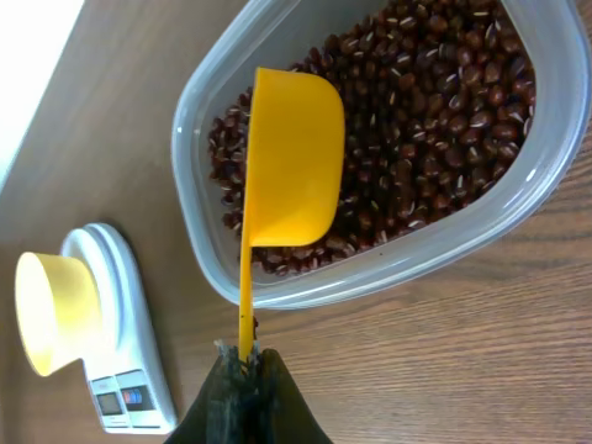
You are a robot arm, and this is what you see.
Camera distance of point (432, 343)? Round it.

20 cm.

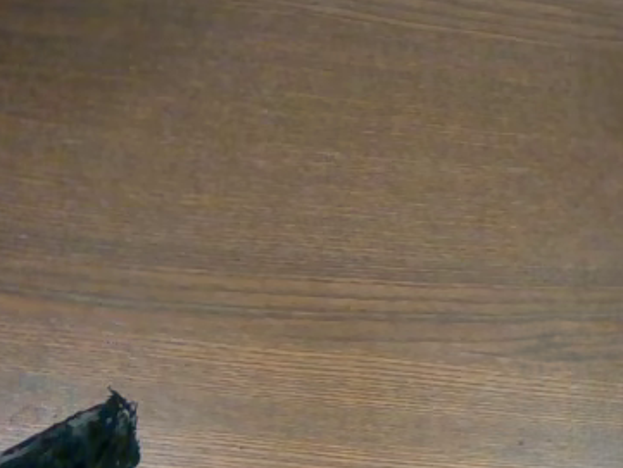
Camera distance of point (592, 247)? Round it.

27 cm.

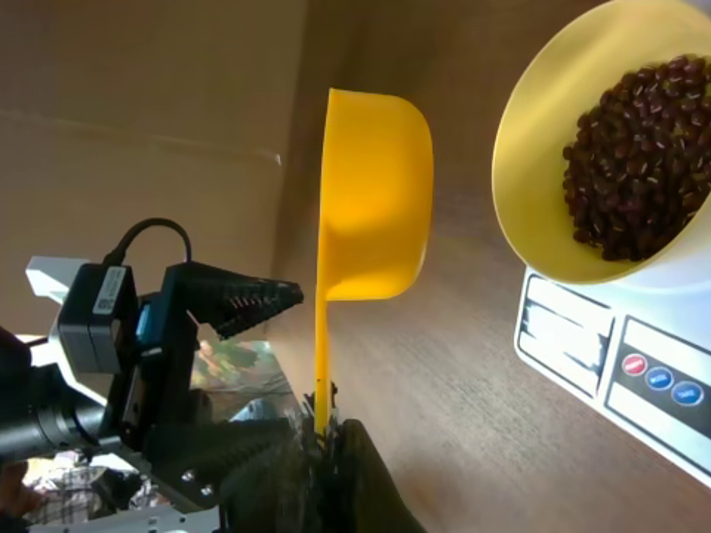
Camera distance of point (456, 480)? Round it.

42 cm.

